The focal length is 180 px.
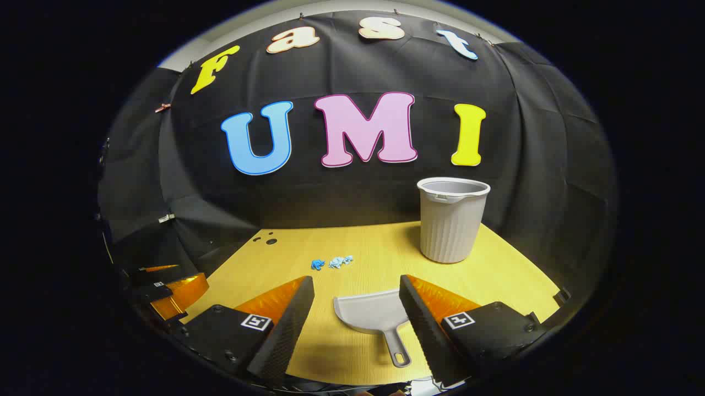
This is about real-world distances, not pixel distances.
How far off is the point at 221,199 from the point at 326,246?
0.549m

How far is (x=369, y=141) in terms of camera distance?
0.571m

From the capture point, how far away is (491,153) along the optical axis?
57.9 centimetres

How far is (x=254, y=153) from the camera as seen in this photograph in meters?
0.580

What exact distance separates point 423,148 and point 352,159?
27.1 centimetres

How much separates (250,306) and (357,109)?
0.618 metres

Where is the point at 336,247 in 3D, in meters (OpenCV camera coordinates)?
(-0.066, 0.192, 0.644)

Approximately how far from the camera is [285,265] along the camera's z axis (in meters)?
0.537

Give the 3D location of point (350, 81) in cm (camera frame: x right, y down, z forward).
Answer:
(-1.3, -47.1, 47.1)

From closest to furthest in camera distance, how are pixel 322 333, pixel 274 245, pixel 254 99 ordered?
pixel 322 333, pixel 254 99, pixel 274 245

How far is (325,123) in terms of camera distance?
543 millimetres

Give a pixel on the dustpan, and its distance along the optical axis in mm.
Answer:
(374,314), 321 mm

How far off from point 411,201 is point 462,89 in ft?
1.974

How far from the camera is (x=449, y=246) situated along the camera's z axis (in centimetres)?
43.8

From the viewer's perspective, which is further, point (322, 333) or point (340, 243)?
point (340, 243)

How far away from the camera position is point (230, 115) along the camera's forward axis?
0.493 m

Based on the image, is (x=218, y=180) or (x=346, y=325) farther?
(x=218, y=180)

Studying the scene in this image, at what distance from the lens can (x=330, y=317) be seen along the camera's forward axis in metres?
0.325
